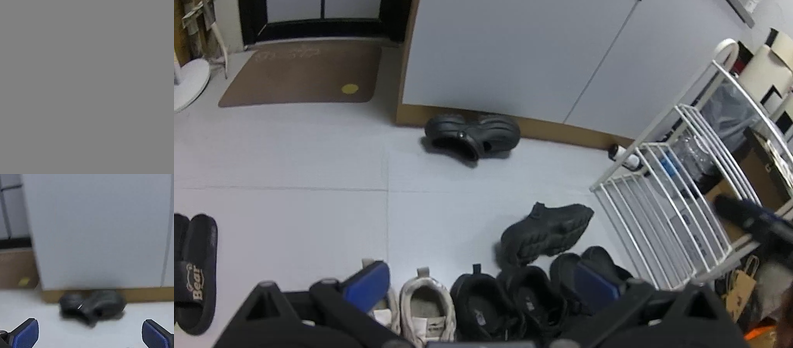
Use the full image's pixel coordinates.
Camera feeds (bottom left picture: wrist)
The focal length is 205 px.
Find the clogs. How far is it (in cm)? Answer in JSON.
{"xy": [91, 304], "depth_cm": 74.9}
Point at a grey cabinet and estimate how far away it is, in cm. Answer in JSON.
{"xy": [108, 198], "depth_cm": 61.0}
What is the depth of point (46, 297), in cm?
86.5
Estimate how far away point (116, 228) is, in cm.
66.9
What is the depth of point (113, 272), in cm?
77.2
